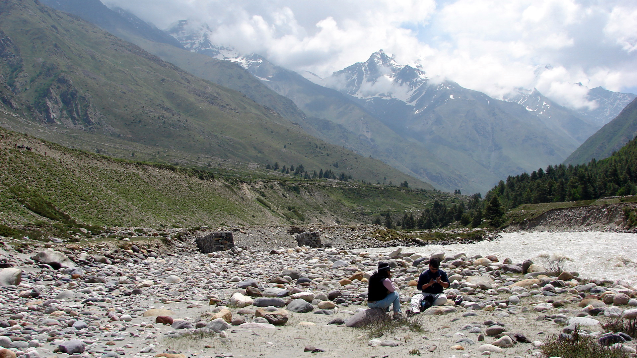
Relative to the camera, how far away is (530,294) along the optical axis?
12836 mm

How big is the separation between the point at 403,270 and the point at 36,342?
15867 millimetres

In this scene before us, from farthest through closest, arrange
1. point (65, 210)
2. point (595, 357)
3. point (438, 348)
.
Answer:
point (65, 210), point (438, 348), point (595, 357)

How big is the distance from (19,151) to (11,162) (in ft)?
14.8

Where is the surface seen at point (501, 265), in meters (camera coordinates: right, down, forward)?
(9.28, 4.38, 19.12)

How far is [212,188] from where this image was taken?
7669cm

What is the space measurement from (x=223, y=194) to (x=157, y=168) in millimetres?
14430

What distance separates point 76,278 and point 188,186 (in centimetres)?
5476

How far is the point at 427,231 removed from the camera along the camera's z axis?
60781 millimetres

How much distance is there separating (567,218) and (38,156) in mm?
68527

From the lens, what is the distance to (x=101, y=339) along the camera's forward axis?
8930 mm

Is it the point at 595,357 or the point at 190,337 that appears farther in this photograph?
the point at 190,337

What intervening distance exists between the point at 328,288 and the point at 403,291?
10.1ft

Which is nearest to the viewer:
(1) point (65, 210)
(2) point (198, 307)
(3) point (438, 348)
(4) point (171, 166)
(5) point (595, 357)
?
(5) point (595, 357)

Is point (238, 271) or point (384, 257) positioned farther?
point (384, 257)

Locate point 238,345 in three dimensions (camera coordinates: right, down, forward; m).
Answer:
(-1.84, 3.85, 8.70)

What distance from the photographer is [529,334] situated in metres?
8.82

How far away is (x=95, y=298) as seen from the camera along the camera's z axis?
12.8 metres

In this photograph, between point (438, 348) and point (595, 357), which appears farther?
point (438, 348)

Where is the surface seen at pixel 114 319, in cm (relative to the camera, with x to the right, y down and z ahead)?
(-580, 401, 1076)

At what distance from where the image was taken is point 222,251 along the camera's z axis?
2820cm

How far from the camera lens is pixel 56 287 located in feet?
46.8

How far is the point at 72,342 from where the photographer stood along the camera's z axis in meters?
8.09
